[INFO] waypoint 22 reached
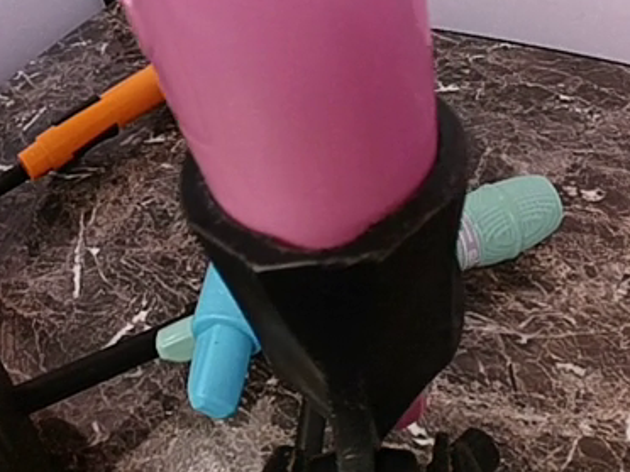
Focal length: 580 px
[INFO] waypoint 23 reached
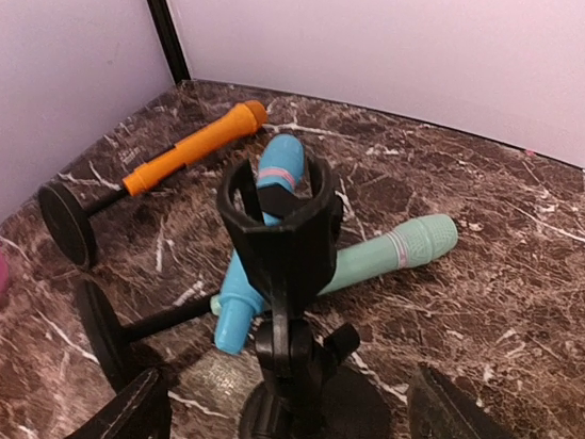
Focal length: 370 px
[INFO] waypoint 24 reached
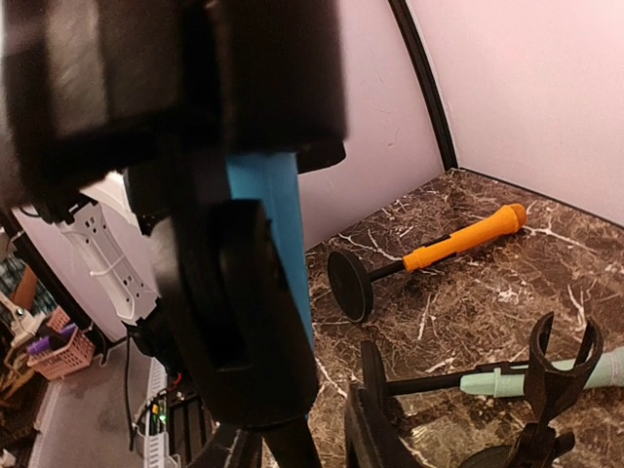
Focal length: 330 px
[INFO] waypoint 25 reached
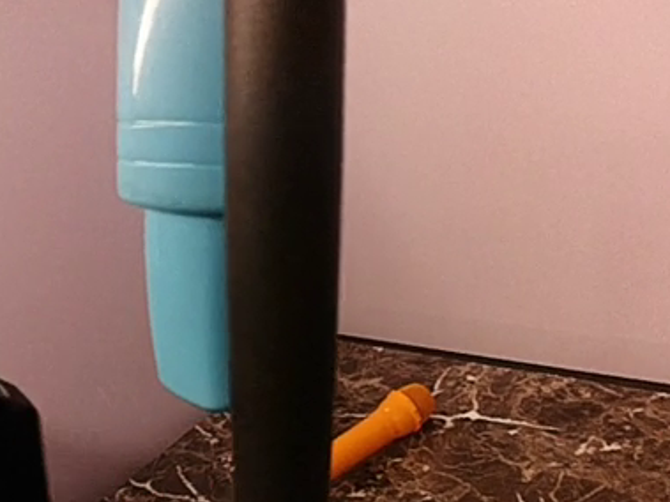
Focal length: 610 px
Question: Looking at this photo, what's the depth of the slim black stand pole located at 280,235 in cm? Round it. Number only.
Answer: 6

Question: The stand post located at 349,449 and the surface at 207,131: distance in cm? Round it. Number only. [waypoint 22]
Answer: 5

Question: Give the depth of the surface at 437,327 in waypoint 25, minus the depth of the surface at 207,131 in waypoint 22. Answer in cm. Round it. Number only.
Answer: 70

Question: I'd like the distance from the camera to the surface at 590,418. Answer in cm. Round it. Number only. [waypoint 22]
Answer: 26

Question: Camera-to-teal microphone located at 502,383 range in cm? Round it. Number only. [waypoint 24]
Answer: 27

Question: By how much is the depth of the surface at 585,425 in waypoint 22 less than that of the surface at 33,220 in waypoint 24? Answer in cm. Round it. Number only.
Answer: 32

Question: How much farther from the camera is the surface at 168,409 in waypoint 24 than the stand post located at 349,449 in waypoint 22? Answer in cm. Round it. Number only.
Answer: 39

